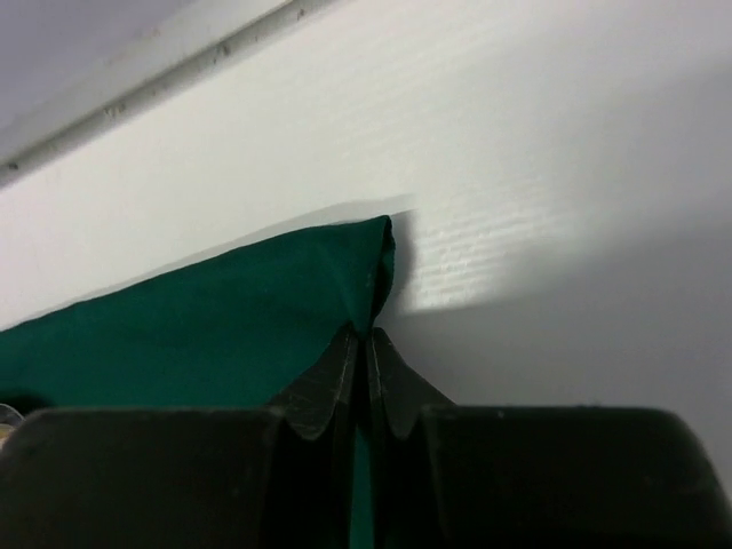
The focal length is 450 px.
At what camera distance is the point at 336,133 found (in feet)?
0.49

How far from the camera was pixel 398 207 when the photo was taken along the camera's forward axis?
14.2cm

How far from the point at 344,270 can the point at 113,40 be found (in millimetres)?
150

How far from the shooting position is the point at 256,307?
17.1 cm

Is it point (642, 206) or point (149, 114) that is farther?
point (149, 114)

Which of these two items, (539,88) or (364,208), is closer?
(539,88)

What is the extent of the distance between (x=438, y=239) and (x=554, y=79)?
53mm

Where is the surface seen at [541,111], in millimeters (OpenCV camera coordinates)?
(48, -44, 121)

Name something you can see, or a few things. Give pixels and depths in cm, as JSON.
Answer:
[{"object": "cloth", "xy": [230, 321], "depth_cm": 17.8}, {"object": "grey rail", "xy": [150, 80], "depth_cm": 19.1}]

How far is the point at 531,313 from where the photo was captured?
126 mm

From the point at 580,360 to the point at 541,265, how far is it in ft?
0.09

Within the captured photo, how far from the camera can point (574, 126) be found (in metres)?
0.12

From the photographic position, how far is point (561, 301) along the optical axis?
0.12 meters

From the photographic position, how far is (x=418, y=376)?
97 millimetres

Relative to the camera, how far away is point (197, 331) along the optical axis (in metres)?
0.18

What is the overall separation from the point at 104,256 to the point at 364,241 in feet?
0.45

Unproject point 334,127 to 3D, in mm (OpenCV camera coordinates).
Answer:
(-10, -48, 149)

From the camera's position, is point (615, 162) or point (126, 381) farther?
point (126, 381)
